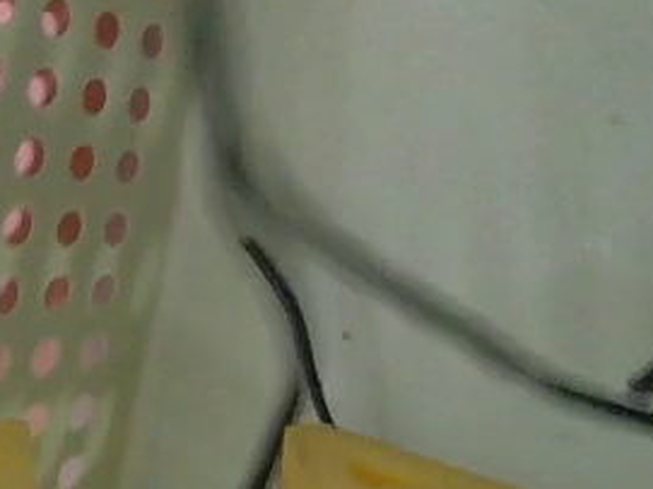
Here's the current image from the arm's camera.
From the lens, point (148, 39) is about 21.1 centimeters away.
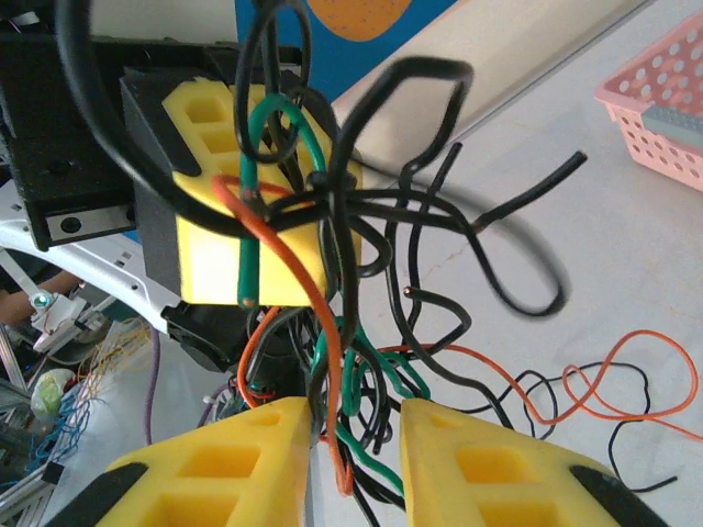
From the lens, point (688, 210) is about 32.3 centimeters away.
